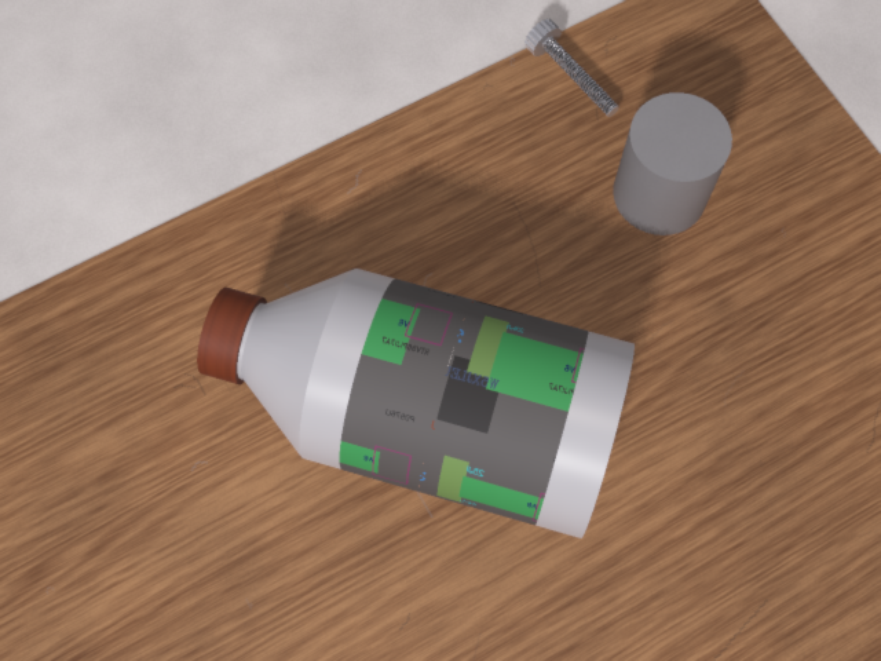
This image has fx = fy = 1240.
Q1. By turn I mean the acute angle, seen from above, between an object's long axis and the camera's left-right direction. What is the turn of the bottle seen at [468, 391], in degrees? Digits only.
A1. 16

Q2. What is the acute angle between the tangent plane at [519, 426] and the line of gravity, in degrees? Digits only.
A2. 67

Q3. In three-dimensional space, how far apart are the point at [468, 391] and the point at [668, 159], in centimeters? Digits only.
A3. 12

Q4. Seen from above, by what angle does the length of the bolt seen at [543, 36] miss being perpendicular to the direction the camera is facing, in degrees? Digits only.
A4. 52

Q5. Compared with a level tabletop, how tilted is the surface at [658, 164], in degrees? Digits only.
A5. 1

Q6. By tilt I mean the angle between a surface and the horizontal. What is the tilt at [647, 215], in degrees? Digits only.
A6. 90

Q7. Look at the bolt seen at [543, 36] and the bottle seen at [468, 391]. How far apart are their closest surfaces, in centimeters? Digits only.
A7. 10

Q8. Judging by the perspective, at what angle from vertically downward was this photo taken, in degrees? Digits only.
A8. 22

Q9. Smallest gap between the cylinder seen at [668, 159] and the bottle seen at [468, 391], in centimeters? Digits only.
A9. 6

